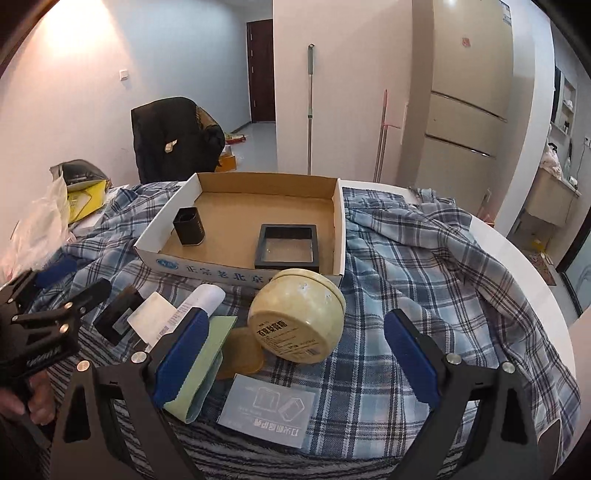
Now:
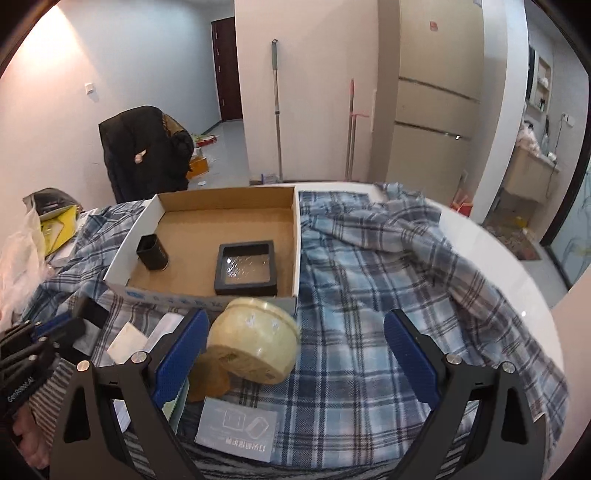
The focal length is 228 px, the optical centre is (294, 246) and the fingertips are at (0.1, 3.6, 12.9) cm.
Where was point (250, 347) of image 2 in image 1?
[301, 315]
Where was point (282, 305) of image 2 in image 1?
[331, 280]
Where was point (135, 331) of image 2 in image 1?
[163, 301]
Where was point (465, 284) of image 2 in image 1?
[495, 284]
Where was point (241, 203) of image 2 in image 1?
[283, 190]
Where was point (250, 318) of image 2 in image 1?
[303, 285]
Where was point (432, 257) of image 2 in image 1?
[465, 256]
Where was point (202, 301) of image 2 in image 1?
[242, 274]
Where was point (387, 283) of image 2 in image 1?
[422, 277]
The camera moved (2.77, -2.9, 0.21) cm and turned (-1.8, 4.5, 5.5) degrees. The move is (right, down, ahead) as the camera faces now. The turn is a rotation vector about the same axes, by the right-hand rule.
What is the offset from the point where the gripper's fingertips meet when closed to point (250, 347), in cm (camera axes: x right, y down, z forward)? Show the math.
Same point in image 1: (301, 315)
Lens distortion: too large to triangulate
Depth by eye ≈ 13.9 cm
Right of the camera ≈ -3.0 cm
Down from the camera ≈ 6.7 cm
Offset = (right, down, depth) - fingertips = (-3.0, 6.7, 13.9) - (0.1, 3.6, 12.9) = (-3.1, 3.1, 1.0) cm
Would the fingertips close on that exact spot? no
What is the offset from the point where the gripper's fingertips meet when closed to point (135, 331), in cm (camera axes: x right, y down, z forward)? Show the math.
Same point in image 1: (163, 301)
Lens distortion: too large to triangulate
Depth by eye ≈ 18.9 cm
Right of the camera ≈ -17.2 cm
Down from the camera ≈ 9.2 cm
Offset = (right, down, depth) - fingertips = (-17.2, 9.2, 18.9) - (0.1, 3.6, 12.9) = (-17.3, 5.6, 6.0) cm
Would the fingertips close on that exact spot? no
